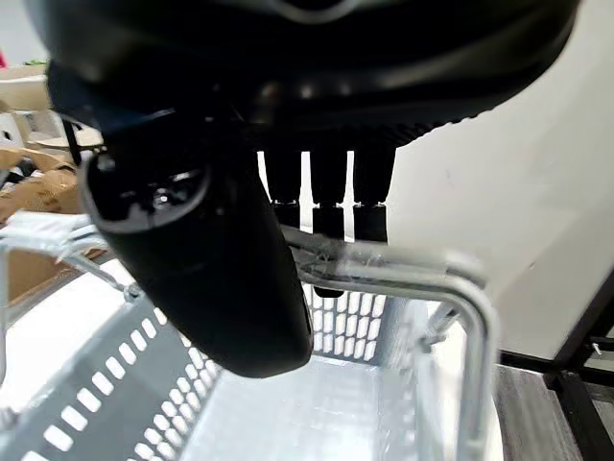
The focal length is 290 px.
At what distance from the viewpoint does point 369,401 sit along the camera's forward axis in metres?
0.373

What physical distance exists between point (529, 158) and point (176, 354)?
0.647m

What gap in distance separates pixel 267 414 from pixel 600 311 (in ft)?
2.471

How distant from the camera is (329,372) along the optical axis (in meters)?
0.409

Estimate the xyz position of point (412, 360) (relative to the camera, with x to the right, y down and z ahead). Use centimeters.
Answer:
(7.1, 8.0, 19.3)

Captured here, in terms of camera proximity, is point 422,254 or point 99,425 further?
point 99,425

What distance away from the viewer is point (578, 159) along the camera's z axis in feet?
1.662

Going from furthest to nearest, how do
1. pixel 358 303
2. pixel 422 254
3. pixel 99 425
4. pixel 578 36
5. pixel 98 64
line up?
pixel 578 36
pixel 358 303
pixel 99 425
pixel 422 254
pixel 98 64

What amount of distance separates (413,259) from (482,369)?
0.050m

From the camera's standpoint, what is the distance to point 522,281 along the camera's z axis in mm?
654

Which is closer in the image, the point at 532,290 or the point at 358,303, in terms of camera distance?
the point at 358,303

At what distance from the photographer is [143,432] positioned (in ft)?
0.913

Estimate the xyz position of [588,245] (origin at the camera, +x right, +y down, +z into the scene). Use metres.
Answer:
(0.564, 0.010, 0.574)

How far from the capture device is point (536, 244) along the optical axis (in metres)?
0.602

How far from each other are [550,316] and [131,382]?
33.21 inches

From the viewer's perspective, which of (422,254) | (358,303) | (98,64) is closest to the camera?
(98,64)

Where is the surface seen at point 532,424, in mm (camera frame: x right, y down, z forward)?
(548, 445, 692)

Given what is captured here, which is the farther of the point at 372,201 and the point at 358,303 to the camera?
the point at 358,303

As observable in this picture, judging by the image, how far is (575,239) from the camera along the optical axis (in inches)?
22.68

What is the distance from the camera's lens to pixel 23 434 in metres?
0.177

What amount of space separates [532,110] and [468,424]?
572 millimetres

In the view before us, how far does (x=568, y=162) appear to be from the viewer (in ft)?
1.681

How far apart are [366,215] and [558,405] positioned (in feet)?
3.154
